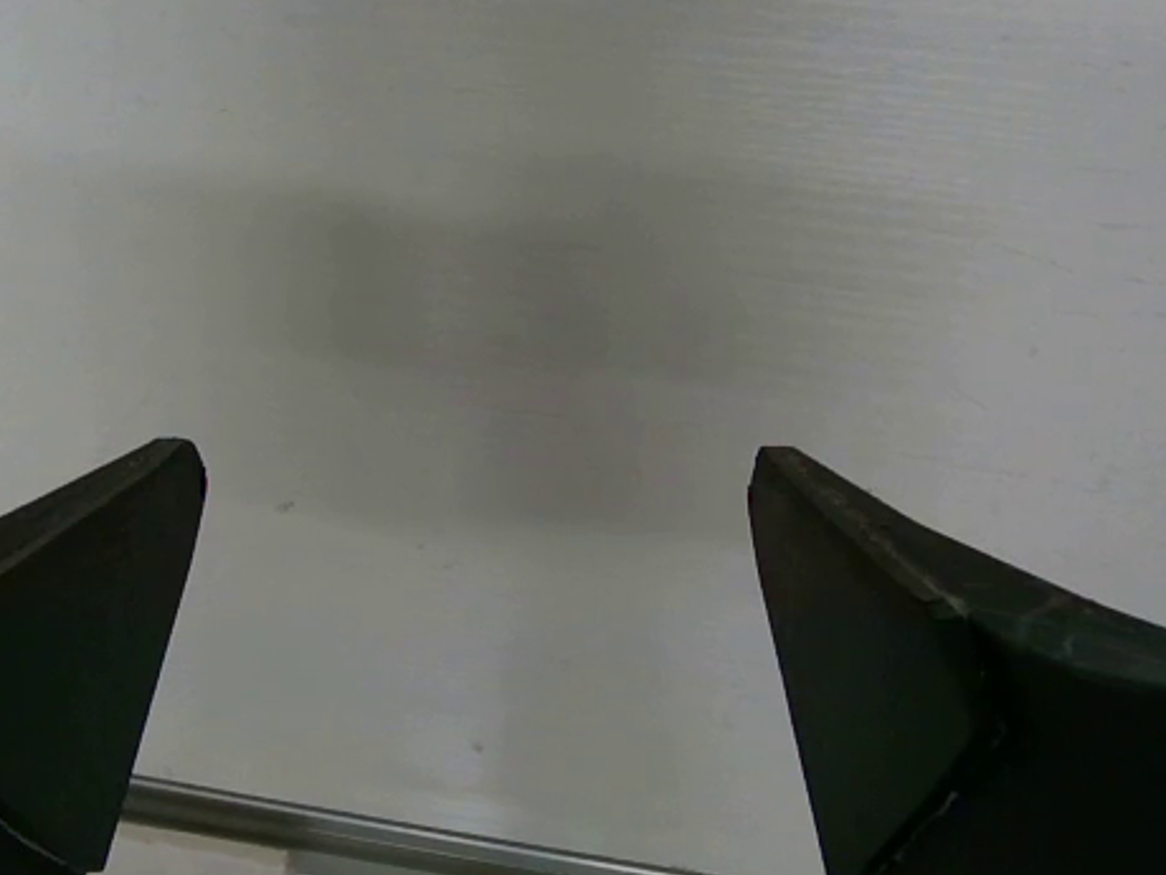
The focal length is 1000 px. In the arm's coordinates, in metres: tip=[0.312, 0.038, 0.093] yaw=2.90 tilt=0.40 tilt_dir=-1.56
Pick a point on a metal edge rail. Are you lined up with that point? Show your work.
Metal edge rail: at (155, 802)
Spot straight below the gripper: (524, 250)
Gap right in the image ≈ -0.133 m
Gap up in the image ≈ -0.222 m
Image right, in the arm's axes = (cos(yaw), sin(yaw)) = (cos(2.90), sin(2.90)) = (-0.971, 0.239)
Image up, in the arm's axes = (-sin(yaw), cos(yaw)) = (-0.239, -0.971)
Move = gap right × image right + gap up × image up = -0.133 × (-0.971, 0.239) + (-0.222) × (-0.239, -0.971) = (0.182, 0.184) m
Goal = tip + move = (0.312, 0.038) + (0.182, 0.184) = (0.494, 0.222) m
Distance to move = √(0.182² + 0.184²) = 0.259 m
Lined up (within 0.02 m)? 0.259 ≥ 0.02, so no
